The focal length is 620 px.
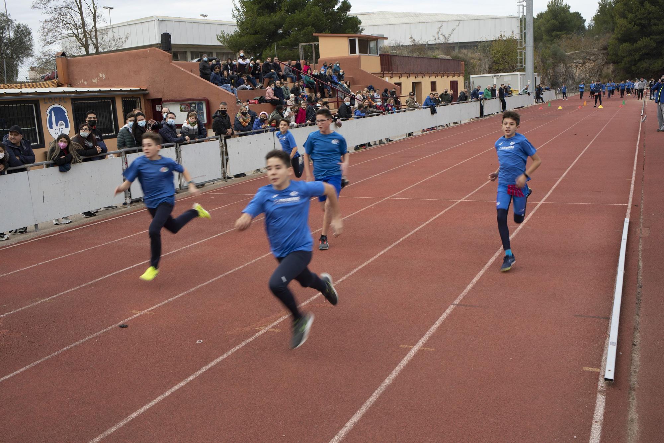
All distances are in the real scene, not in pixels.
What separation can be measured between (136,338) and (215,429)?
84.8 inches

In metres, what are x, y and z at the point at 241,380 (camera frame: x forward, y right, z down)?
(5.17, -0.75, 1.32)

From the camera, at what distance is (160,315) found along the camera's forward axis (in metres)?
6.80

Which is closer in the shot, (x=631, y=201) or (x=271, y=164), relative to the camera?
(x=271, y=164)

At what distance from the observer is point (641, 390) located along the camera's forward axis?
4.74 m

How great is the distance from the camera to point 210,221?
11.6 meters

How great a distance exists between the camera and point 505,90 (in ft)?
141

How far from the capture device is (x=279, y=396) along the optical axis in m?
4.85

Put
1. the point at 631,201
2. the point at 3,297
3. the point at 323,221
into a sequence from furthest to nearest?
1. the point at 631,201
2. the point at 323,221
3. the point at 3,297

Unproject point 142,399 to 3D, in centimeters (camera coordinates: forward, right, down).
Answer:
(493, -150, 140)

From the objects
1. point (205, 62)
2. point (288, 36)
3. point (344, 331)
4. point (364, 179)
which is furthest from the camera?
point (288, 36)

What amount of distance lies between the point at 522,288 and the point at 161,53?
20.0m

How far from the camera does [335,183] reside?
9.31 meters

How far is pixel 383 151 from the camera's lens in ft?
73.4

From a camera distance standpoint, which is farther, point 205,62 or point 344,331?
point 205,62

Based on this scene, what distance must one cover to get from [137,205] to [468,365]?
1017 centimetres

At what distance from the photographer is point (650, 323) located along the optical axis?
19.8 feet

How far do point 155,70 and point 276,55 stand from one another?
22.6 meters

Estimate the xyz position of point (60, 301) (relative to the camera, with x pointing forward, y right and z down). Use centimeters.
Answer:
(754, -329, 96)

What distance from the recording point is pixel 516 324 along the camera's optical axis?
6133 millimetres

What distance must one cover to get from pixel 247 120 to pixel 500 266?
11.3 m

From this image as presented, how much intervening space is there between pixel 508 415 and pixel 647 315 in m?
2.64

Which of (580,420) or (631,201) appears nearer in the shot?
(580,420)
